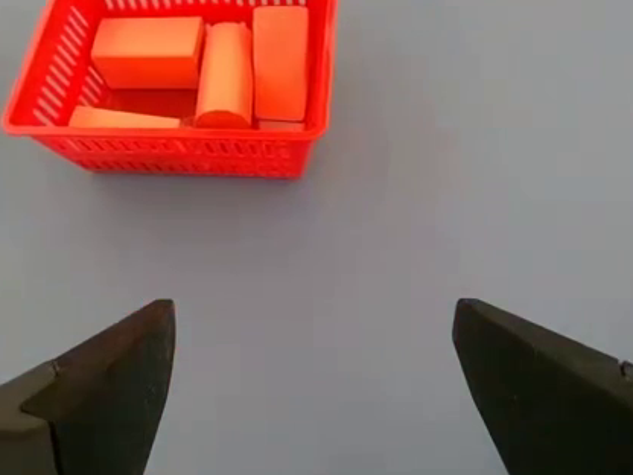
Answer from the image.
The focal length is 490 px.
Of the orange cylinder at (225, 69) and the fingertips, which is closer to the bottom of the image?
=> the fingertips
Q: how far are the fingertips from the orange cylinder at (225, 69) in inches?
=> 7 in
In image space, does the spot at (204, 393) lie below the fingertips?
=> yes
